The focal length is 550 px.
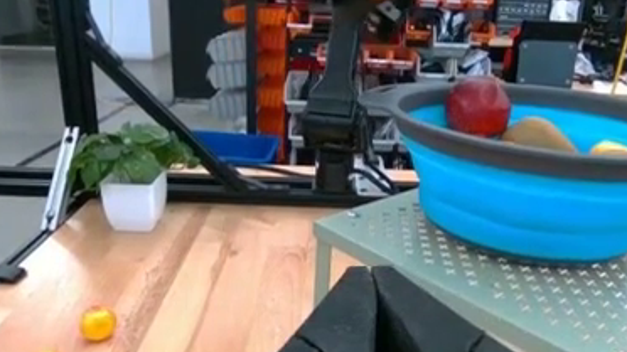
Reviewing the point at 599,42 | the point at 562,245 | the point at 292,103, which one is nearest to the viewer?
the point at 562,245

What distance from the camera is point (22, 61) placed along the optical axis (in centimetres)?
546.7

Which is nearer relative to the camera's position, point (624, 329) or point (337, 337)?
point (337, 337)

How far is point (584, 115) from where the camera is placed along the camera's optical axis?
1.370 feet

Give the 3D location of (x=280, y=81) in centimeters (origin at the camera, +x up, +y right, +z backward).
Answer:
(47.1, -16.5, -274.6)

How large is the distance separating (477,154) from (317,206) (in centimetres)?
51.8

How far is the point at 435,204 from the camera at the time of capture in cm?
34.6

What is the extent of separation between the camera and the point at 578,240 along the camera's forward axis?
0.30 meters

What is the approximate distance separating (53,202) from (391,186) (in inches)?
18.66

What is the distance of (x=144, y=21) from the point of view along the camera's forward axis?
517.0 centimetres

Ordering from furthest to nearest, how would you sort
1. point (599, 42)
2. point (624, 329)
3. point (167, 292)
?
point (599, 42) > point (167, 292) > point (624, 329)

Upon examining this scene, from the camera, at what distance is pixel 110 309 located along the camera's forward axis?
0.54 metres

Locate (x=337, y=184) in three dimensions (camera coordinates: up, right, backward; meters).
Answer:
(-0.013, 0.036, -0.796)

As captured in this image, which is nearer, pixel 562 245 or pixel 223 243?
pixel 562 245

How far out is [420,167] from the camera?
342 millimetres

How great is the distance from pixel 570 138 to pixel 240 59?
8.304 ft

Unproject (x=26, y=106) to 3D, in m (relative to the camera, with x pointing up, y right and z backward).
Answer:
(0.530, -2.215, -4.192)

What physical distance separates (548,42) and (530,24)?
0.11 meters

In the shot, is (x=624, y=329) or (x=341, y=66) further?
(x=341, y=66)

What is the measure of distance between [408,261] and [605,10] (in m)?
5.03

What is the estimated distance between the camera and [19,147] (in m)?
3.36

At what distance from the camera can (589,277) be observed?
31.1 cm

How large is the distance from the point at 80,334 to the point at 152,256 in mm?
157
